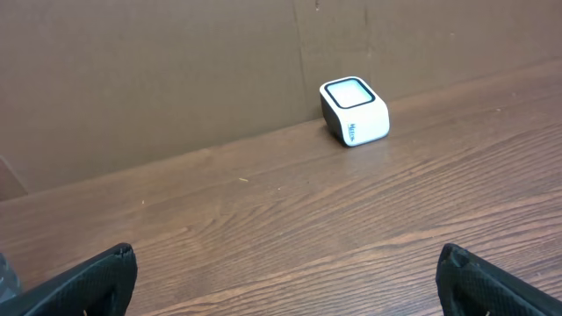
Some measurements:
3D dist the surface at (x=406, y=73) to the brown cardboard wall @ (x=176, y=71) (m): 0.495
est. distance the surface at (x=494, y=285) to the surface at (x=445, y=85) (m): 0.723
closer one (the surface at (x=426, y=175), the brown cardboard wall @ (x=176, y=71)): surface at (x=426, y=175)
distance camera to the surface at (x=211, y=199) (m): 0.446
3D distance between the surface at (x=127, y=109) and the surface at (x=426, y=175) (m): 0.556
3D distance between the surface at (x=524, y=181) and the surface at (x=211, y=199) (m): 0.424
